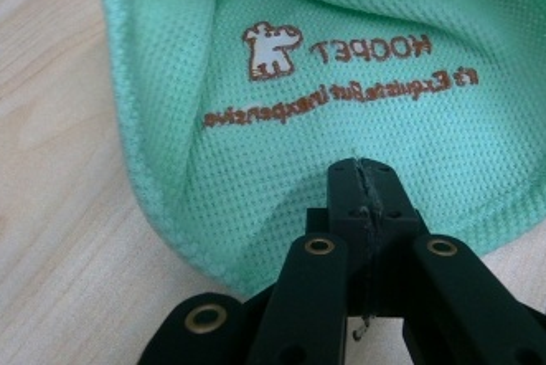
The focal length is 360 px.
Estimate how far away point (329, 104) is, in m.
0.118
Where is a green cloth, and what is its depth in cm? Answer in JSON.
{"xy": [291, 70], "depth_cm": 12.1}
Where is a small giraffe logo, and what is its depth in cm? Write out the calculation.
Location: (271, 40)
Edges: (250, 53), (299, 44)
Apparent span = √((299 − 250)² + (53 − 44)²) = 50 px
Physical span ≈ 1.7 cm
Depth = focal length × physical span ÷ apparent span = 360 × 1.7 ÷ 50 = 12.2 cm
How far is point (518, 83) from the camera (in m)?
0.127
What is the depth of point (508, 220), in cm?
11.6
